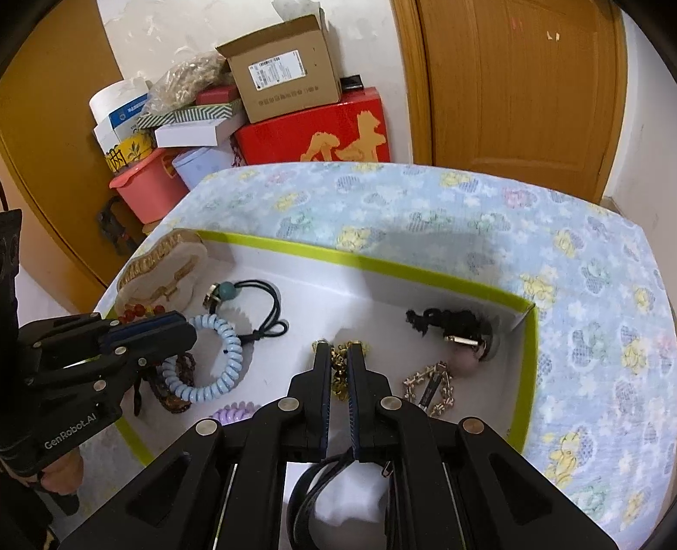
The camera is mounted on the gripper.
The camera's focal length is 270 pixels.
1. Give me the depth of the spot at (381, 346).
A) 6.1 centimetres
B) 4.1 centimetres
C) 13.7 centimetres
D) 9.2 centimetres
C
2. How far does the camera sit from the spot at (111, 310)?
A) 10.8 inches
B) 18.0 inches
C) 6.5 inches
C
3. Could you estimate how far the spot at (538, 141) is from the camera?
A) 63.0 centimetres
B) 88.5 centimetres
A
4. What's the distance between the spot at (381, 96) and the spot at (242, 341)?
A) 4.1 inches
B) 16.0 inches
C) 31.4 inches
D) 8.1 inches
C
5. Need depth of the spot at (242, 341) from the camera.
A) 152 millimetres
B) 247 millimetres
A
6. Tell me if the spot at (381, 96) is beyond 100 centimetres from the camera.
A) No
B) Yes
A
